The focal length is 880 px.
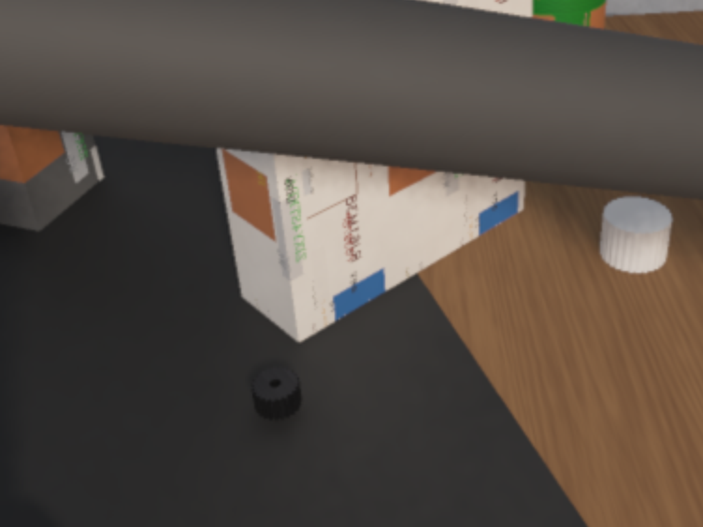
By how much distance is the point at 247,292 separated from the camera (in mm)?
520

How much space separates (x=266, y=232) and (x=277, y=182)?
0.139 ft

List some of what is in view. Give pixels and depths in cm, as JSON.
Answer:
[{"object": "cap", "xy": [634, 234], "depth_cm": 50.6}]

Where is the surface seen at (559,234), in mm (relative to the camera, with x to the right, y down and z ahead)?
(133, -19, 558)

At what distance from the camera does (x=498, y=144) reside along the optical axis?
9.42 inches

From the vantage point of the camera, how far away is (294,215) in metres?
0.449

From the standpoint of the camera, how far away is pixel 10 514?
41.6cm

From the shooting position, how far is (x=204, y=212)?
1.996 ft

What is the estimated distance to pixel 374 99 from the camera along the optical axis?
0.226m

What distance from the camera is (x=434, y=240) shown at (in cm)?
53.3

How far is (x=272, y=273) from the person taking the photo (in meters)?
0.482

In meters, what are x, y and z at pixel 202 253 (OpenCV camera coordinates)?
(-0.095, -0.007, 0.569)

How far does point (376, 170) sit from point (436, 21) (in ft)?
0.794
